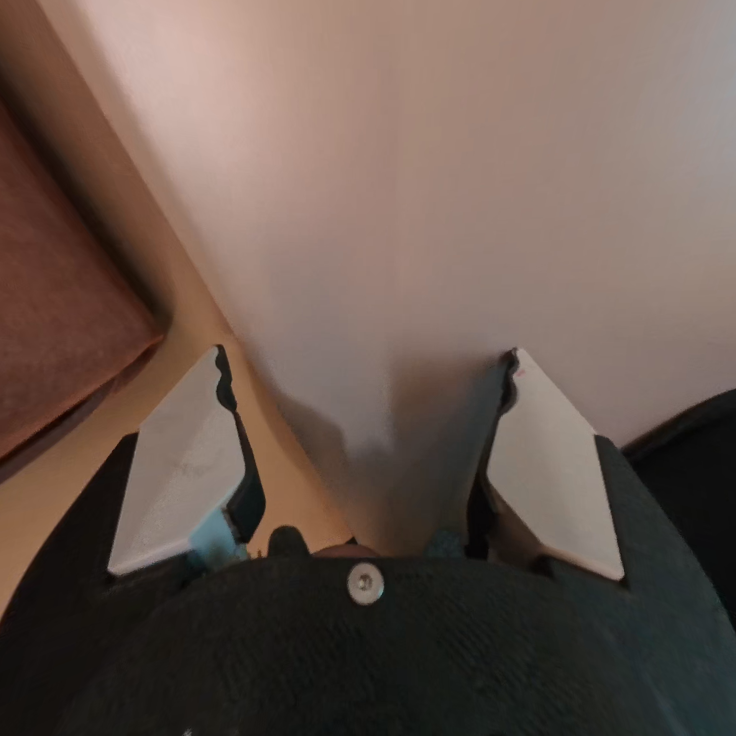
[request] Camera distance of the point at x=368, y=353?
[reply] about 136 millimetres
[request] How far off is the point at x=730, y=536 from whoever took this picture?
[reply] about 151 millimetres
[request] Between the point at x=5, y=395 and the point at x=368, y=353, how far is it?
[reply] about 107 millimetres
